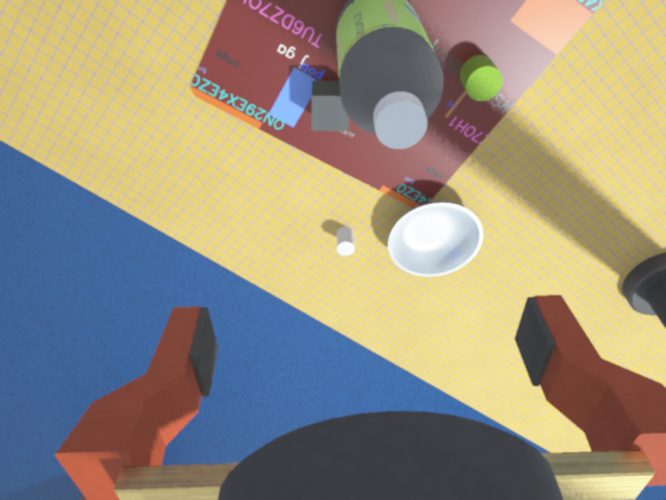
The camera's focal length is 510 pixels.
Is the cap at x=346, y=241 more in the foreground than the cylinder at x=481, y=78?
no
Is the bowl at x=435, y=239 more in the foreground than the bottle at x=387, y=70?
no
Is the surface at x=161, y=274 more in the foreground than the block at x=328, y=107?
no
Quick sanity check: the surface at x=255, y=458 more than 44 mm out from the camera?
yes
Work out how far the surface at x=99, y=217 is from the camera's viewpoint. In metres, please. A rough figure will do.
1.54 m
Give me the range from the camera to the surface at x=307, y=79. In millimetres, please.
451 mm
